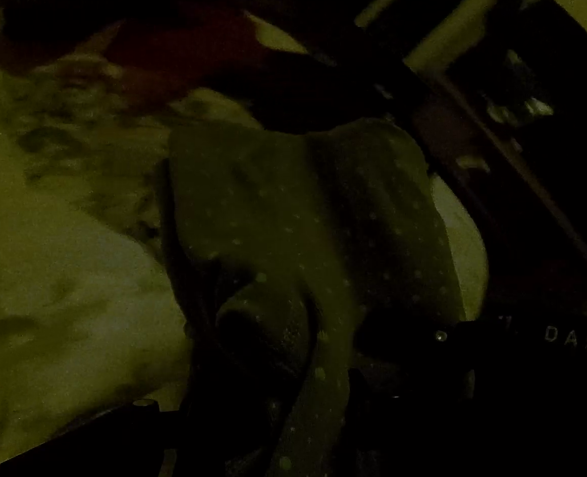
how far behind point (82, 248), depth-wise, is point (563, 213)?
104.2cm
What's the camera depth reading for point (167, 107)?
42.2cm
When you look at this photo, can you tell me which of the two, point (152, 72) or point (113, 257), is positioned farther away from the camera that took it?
point (152, 72)
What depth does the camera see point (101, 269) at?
33.3cm
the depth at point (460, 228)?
69.8cm
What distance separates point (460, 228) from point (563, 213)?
110.9cm
